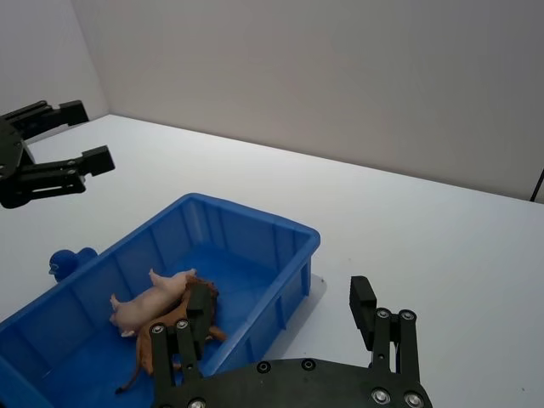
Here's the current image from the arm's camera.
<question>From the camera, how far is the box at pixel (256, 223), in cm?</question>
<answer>The box at pixel (256, 223) sits about 35.7 cm away.</answer>
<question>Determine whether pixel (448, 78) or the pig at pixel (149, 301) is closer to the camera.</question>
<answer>That's the pig at pixel (149, 301).</answer>
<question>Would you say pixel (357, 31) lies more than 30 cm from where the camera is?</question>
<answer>Yes</answer>
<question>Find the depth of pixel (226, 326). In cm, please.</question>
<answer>Pixel (226, 326) sits about 32.4 cm away.</answer>
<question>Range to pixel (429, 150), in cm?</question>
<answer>Pixel (429, 150) sits about 49.7 cm away.</answer>
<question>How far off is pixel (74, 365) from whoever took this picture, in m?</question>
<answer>Looks like 0.299 m.</answer>
